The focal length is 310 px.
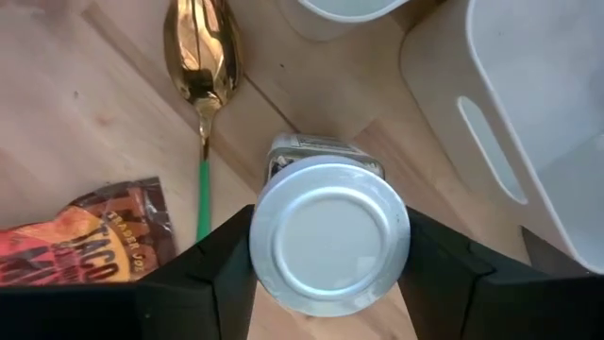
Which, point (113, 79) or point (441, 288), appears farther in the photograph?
point (113, 79)

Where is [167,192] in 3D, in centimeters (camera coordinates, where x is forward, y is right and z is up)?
(18.8, -8.1, -1.4)

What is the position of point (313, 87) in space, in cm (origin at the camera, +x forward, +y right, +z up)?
(18.2, 0.8, 4.8)

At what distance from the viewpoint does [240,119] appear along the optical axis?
7.20 inches

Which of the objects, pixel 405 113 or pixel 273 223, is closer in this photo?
pixel 273 223

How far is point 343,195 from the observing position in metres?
0.079

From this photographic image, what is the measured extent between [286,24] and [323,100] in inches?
1.89

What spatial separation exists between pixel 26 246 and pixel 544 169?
0.315 m

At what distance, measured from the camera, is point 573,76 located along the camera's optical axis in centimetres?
19.1

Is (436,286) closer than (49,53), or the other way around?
(436,286)

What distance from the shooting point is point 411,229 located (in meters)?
0.085

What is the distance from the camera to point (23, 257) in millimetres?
166

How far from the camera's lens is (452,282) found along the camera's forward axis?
2.61 inches

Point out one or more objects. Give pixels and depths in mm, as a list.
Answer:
- green handle (204, 194): 188 mm
- taco seasoning packet (85, 240): 181 mm

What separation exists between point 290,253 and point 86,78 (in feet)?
0.545

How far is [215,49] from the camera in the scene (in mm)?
149

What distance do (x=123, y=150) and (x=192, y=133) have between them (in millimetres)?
42

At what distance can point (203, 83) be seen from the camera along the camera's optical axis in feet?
0.516
